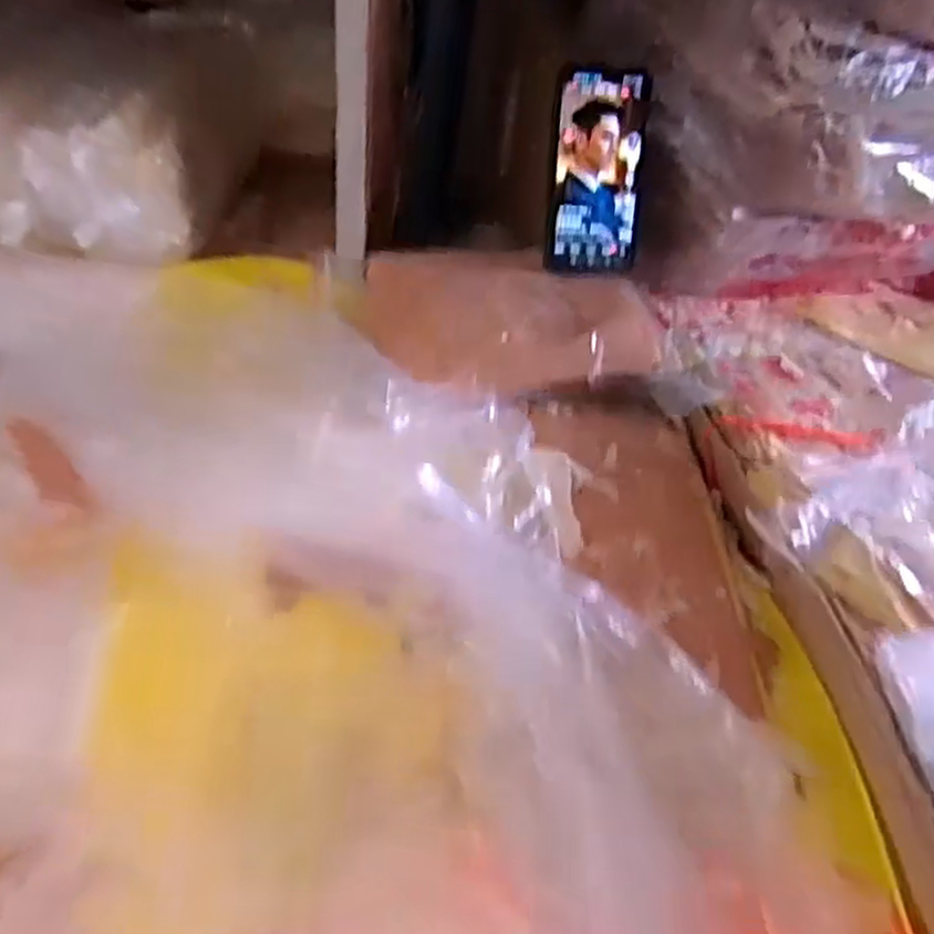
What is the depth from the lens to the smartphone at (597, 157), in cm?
68.0
